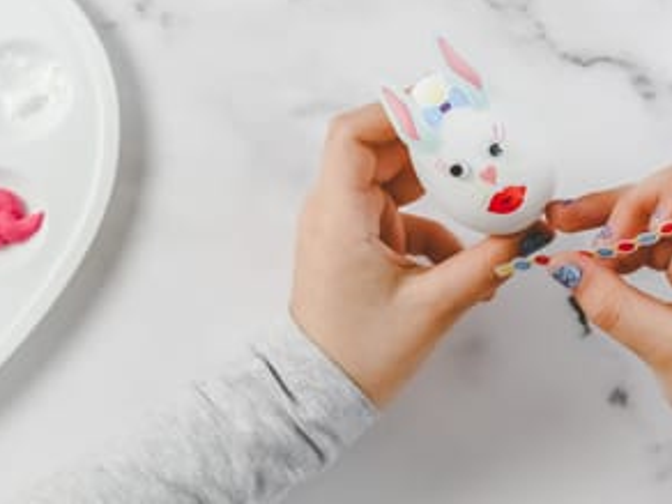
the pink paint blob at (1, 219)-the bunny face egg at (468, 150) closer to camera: the bunny face egg
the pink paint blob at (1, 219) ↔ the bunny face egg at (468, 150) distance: 19.7 cm
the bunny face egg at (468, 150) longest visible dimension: 5.4 cm
